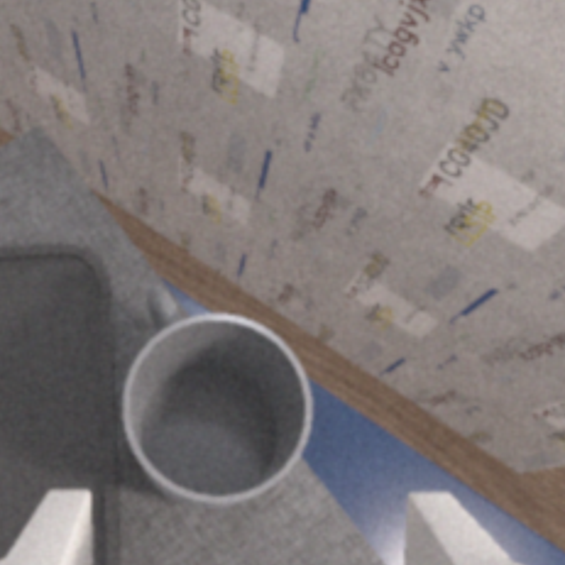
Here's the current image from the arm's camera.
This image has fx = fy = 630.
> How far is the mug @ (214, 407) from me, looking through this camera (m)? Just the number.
0.392
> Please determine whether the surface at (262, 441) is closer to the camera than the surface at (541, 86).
Yes.
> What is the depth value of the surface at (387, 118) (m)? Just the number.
0.712
